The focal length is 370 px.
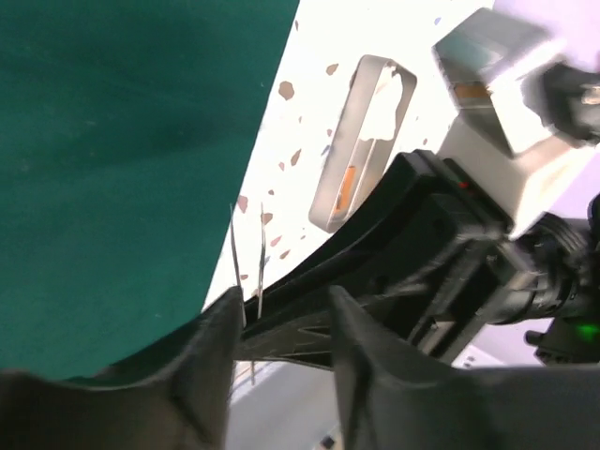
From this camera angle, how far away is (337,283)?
16.2 centimetres

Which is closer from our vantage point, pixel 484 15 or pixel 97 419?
pixel 97 419

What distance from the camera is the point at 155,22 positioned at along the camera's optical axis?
8.73 inches

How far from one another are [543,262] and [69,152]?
10.46 inches

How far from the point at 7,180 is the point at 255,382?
0.380m

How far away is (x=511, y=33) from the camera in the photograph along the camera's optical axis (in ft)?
0.370

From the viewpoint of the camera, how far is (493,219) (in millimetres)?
135

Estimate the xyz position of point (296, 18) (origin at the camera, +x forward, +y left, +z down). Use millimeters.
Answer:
(299, 8, -173)

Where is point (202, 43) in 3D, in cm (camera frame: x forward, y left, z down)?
(25.0, 7.2, -12.7)

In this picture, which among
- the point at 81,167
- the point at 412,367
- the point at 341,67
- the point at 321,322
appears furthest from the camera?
the point at 341,67

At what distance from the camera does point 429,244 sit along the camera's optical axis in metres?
0.136

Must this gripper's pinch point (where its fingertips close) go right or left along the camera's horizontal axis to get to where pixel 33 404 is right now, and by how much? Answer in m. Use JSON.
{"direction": "left", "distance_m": 0.018}

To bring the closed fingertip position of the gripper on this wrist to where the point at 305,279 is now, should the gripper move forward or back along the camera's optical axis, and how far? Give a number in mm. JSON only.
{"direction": "forward", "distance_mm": 24}

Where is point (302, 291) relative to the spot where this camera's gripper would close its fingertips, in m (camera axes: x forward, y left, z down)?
(0.023, -0.006, 0.005)

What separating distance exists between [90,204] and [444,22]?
468 millimetres

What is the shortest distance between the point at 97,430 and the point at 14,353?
27.3 cm

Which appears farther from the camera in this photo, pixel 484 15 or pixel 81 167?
pixel 81 167

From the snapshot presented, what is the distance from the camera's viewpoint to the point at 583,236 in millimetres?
178

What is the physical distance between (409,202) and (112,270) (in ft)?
0.748

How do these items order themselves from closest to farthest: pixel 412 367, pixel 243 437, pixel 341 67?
1. pixel 412 367
2. pixel 341 67
3. pixel 243 437

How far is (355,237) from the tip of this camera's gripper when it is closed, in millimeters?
42

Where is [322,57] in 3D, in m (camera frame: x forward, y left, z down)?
(0.341, -0.016, -0.160)

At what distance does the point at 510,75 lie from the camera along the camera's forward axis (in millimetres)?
108

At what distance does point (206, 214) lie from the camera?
0.319m

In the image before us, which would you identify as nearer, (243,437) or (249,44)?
(249,44)

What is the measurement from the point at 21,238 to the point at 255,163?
0.606ft

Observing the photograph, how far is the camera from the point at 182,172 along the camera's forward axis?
0.282 m
